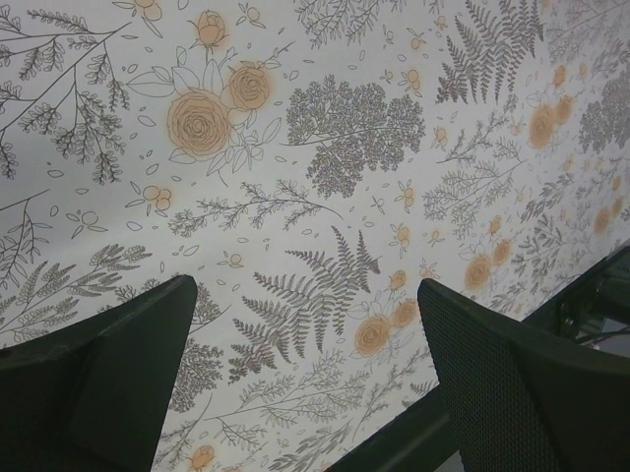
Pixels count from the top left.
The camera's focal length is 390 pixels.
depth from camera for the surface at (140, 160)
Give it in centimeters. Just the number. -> 22.6
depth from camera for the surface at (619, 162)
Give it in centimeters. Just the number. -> 51.7
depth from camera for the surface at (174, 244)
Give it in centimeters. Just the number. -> 24.8
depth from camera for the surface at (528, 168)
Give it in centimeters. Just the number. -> 41.7
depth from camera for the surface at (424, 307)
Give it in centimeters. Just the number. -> 14.3
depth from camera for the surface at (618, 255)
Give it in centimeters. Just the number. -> 58.1
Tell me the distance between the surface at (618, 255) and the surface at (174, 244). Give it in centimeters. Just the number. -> 65.2
